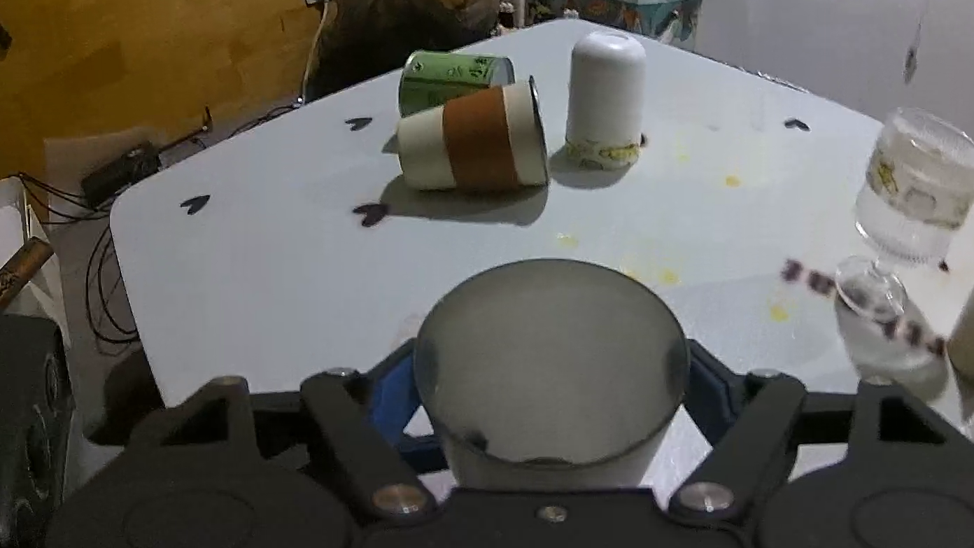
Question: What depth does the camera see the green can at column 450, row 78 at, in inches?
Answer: 16.1 inches or so.

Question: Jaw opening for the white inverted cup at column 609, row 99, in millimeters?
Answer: Maybe 59 millimeters.

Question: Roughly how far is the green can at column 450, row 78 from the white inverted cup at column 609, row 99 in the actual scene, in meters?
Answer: Approximately 0.130 meters.

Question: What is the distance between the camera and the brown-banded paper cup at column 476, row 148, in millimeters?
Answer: 349 millimeters or so.

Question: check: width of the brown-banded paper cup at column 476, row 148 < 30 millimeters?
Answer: no

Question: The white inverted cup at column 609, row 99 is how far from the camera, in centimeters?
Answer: Its depth is about 38.9 centimeters.

